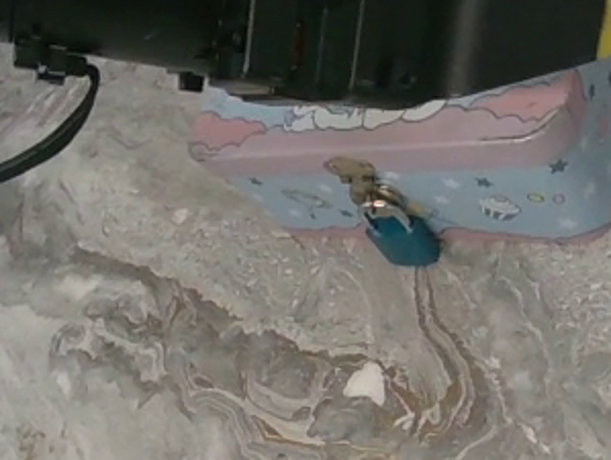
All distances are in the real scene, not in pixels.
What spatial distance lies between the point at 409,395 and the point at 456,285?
5.2 centimetres

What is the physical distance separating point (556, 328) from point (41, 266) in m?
0.349

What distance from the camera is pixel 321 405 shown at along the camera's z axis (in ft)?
1.131

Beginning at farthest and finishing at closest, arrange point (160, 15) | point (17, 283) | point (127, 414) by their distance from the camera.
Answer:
point (17, 283)
point (127, 414)
point (160, 15)

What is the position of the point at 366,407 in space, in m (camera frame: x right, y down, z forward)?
(0.026, 0.075, 0.332)

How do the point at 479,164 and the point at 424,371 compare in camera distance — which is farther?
the point at 424,371

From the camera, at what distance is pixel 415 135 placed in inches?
11.40

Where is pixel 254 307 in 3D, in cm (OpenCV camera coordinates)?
(-2.5, 3.9, 39.9)

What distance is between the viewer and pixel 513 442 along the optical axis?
11.33 inches

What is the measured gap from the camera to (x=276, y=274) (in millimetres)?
402

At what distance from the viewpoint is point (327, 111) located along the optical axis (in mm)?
323

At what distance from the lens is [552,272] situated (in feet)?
1.038

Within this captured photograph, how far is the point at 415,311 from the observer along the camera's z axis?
34.3 centimetres

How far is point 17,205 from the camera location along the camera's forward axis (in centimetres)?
58.1

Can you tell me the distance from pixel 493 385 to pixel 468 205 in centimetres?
7.2

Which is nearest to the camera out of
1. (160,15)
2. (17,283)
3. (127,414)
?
(160,15)

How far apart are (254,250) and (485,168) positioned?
165mm

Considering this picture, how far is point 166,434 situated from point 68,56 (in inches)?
9.33

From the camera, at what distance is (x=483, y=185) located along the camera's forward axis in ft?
0.977

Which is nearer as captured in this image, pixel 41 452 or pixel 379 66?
pixel 379 66

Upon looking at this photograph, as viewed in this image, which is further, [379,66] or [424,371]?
[424,371]

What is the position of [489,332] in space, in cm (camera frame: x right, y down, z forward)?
(7.4, 4.1, 31.8)

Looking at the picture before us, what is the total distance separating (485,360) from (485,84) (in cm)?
17.2
